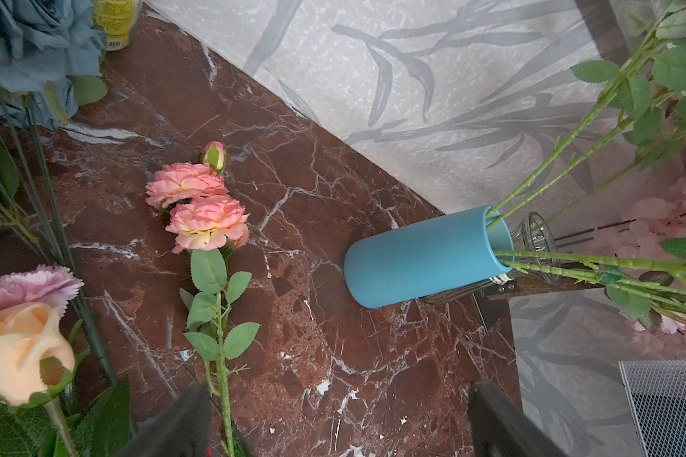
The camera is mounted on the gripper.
The blue vase at pixel [427, 257] — how long is it?
1) 21.9 cm 2) 12.4 cm
1
Width across the pink flower at pixel [206, 221], please.
1) 4.7 cm 2) 10.1 cm 3) 6.9 cm 4) 3.2 cm
1
Report the depth value at the pink flower at pixel [206, 221].
1) 29.2 cm 2) 9.9 cm 3) 50.1 cm 4) 17.0 cm
1
Guess how far the blue vase at pixel [427, 257] is from the lens.
1) 20.2 cm 2) 11.1 cm 3) 36.8 cm 4) 6.1 cm
3
